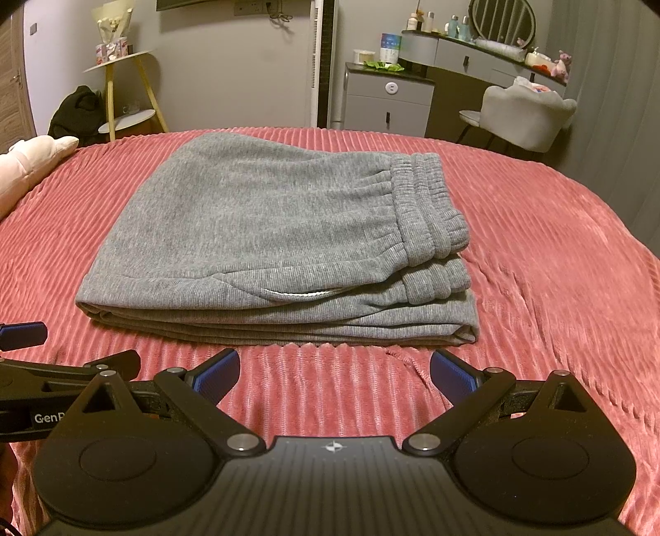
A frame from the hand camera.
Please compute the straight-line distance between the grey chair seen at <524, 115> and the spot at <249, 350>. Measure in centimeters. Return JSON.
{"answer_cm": 139.5}
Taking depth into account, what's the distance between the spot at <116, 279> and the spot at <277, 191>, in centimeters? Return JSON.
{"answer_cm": 17.9}
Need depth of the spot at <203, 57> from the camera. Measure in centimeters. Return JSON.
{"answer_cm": 141.8}
